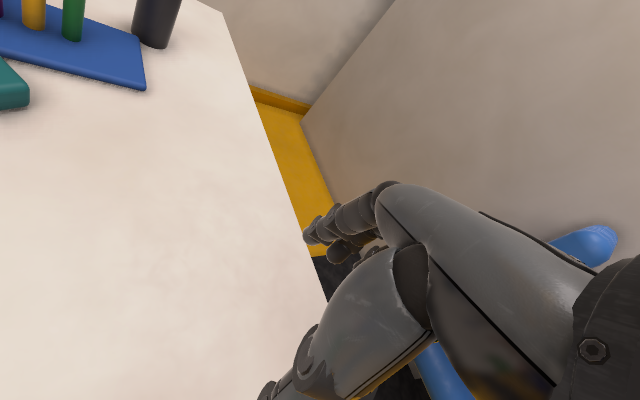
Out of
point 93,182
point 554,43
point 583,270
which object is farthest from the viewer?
point 554,43

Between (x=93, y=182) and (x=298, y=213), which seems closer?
(x=93, y=182)

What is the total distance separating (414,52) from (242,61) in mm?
984

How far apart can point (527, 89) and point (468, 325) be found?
1410 mm

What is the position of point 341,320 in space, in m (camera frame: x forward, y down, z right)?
(0.089, 0.037, 0.007)

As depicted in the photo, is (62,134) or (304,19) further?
(304,19)

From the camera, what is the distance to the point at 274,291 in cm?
40.4

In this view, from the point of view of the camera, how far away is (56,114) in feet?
1.171

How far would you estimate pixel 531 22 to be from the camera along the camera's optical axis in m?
1.141

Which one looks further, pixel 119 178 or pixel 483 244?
pixel 119 178

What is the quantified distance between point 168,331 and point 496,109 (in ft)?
4.523

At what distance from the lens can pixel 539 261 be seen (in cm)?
6.3

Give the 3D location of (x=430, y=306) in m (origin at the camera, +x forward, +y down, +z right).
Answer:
(0.073, 0.026, 0.027)

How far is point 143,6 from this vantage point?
18.67 inches

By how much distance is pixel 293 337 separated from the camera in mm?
384

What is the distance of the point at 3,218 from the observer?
0.274 meters

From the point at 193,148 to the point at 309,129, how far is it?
5.556 feet

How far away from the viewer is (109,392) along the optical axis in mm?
253

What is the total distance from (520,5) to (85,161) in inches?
60.57

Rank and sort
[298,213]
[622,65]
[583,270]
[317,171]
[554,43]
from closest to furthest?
1. [583,270]
2. [622,65]
3. [554,43]
4. [298,213]
5. [317,171]

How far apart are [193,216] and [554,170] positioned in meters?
1.243

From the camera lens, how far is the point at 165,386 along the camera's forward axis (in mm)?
278

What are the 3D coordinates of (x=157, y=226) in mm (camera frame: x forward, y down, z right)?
(356, 32, -197)
